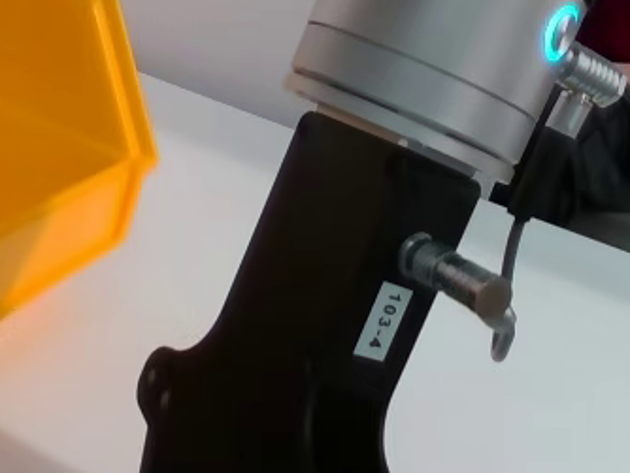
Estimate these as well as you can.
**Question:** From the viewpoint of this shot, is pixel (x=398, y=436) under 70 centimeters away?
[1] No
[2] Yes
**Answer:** [2] Yes

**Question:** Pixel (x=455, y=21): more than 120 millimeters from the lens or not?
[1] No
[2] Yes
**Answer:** [2] Yes

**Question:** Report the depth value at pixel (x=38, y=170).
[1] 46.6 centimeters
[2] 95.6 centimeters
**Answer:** [1] 46.6 centimeters

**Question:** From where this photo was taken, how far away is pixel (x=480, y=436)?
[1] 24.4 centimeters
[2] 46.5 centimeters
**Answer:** [2] 46.5 centimeters

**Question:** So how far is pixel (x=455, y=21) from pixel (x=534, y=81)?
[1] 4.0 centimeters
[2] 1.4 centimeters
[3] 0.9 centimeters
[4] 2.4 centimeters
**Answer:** [4] 2.4 centimeters

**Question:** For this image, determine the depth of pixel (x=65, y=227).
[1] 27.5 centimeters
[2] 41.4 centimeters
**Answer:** [2] 41.4 centimeters

